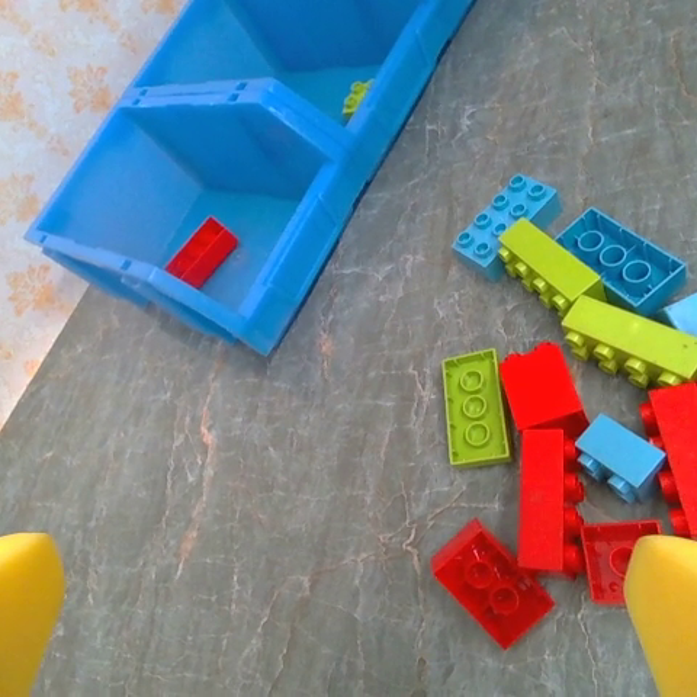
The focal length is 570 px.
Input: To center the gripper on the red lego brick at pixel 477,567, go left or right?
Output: right
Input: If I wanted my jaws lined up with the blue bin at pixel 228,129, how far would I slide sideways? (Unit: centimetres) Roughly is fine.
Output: left 9 cm
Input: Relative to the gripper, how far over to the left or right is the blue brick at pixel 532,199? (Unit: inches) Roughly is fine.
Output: right 4 in
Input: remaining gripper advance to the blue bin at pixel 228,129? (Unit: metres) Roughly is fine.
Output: approx. 0.40 m
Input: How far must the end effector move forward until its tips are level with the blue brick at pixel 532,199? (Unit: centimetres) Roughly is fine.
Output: approx. 28 cm
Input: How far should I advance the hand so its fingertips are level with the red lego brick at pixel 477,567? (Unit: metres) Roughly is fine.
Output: approx. 0.13 m
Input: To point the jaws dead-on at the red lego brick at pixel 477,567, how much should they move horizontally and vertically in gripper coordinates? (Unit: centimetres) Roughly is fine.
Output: right 6 cm and down 13 cm
